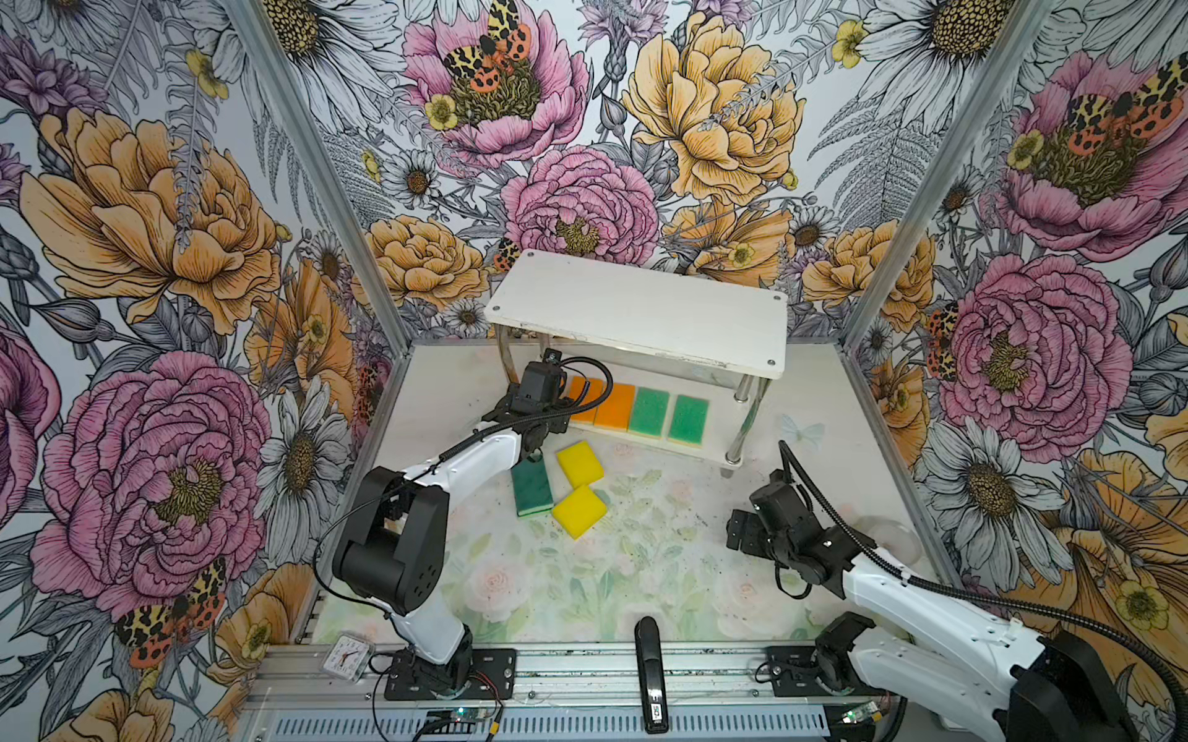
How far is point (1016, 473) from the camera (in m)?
0.778
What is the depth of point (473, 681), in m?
0.738
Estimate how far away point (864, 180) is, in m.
0.967
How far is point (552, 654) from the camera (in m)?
0.786
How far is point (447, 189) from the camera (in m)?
0.969
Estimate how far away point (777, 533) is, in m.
0.678
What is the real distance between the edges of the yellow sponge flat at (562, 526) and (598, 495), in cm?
9.2
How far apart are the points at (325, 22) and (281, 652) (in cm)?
104.4
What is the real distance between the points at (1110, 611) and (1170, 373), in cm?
32.6
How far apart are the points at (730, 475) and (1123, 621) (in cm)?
57.3
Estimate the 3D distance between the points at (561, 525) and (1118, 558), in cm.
82.0
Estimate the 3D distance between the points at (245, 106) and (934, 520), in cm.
146.1
